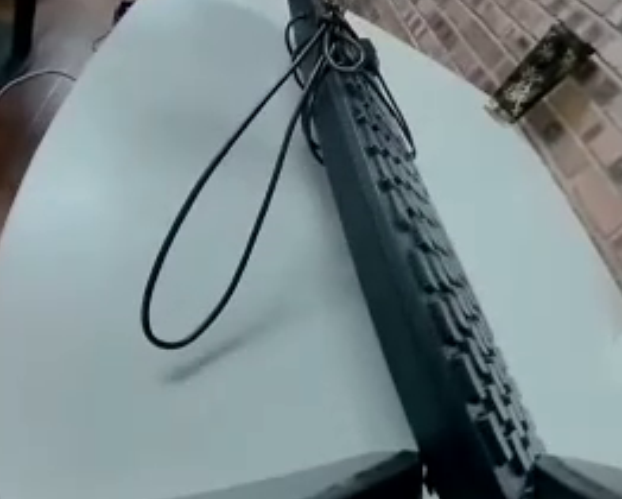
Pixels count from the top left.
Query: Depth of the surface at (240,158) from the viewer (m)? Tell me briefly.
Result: The surface at (240,158) is at a depth of 0.223 meters.
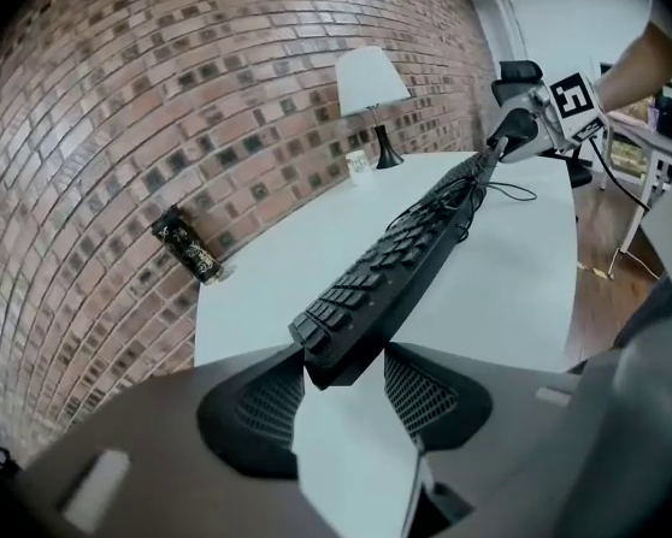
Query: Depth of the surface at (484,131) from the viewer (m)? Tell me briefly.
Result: The surface at (484,131) is at a depth of 1.129 meters.
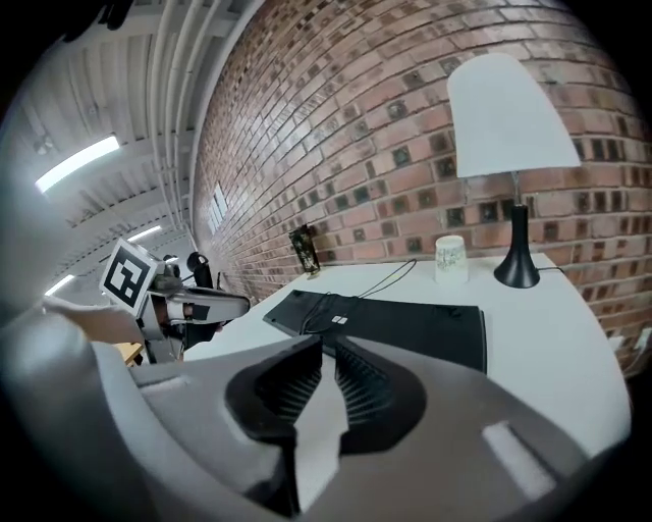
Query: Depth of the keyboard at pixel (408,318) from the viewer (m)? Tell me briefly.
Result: The keyboard at pixel (408,318) is at a depth of 0.204 meters.
